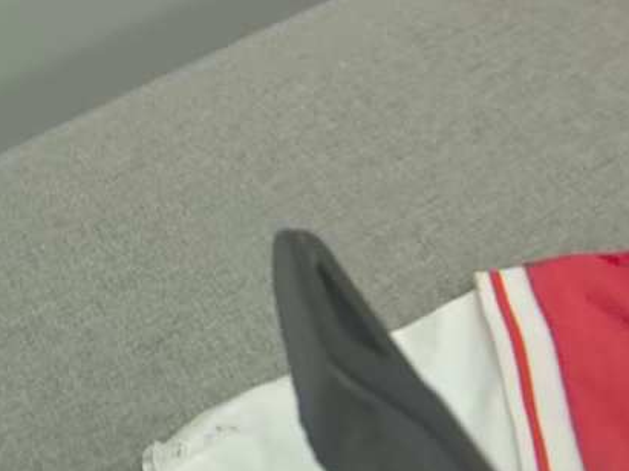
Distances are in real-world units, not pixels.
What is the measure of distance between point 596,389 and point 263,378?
9.8 centimetres

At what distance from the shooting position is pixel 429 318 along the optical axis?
265 mm

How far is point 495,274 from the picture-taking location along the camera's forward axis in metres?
0.271

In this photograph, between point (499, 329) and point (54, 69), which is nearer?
point (499, 329)

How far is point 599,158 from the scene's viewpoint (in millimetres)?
314

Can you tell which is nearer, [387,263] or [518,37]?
[387,263]

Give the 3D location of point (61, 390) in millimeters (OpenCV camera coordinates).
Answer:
(-82, 52, 237)

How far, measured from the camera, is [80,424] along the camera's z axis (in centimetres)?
23.3

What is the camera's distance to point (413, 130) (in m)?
0.314

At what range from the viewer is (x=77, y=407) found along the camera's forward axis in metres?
0.235

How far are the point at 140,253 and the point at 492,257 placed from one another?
122 millimetres

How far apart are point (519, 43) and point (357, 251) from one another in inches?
5.08

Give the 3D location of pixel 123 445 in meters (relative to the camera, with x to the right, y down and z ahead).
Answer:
(-0.059, 0.067, 0.231)

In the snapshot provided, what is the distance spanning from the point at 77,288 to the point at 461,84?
177 millimetres

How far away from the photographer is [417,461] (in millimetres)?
78

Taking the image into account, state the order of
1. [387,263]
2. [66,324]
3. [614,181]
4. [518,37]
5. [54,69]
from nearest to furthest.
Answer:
[66,324], [387,263], [614,181], [518,37], [54,69]

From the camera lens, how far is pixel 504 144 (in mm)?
313

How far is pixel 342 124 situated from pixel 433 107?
0.121ft

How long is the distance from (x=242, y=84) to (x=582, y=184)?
134 mm

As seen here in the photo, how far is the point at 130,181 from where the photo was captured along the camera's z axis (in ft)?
0.953

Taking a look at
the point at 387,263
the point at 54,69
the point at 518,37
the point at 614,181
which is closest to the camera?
the point at 387,263

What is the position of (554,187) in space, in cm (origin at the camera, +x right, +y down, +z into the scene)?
(8.3, -1.8, 30.4)
